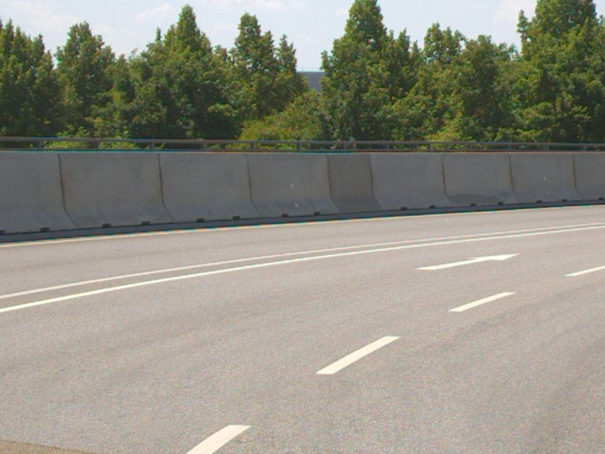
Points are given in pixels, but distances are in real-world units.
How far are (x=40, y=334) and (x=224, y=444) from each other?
19.8ft

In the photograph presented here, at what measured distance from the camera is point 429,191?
4745 centimetres

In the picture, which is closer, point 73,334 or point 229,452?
point 229,452

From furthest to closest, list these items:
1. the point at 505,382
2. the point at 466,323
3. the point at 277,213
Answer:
the point at 277,213
the point at 466,323
the point at 505,382

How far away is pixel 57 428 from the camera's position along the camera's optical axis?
505 inches

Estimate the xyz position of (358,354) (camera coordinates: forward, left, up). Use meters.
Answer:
(17.60, -0.41, -0.93)

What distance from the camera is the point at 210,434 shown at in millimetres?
12796

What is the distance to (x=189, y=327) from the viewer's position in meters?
19.4

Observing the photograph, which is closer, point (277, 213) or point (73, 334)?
point (73, 334)

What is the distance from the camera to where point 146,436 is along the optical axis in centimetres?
1275

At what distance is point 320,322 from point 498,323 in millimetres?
1578

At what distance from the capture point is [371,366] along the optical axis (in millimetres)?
16720

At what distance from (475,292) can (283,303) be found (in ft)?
10.6

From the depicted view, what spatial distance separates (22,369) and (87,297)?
6374mm

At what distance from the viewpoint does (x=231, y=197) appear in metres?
39.5

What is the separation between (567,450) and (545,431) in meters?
0.82

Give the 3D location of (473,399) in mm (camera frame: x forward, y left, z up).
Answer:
(14882, -1064, -1064)

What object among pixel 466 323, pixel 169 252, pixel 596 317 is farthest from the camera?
pixel 169 252

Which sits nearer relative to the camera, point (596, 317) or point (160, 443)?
point (160, 443)

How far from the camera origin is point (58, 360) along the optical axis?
16602 mm

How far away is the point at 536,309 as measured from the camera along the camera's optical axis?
22713 millimetres

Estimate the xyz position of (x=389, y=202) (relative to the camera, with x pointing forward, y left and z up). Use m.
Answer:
(45.65, -1.66, 0.46)

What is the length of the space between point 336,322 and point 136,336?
2484 millimetres
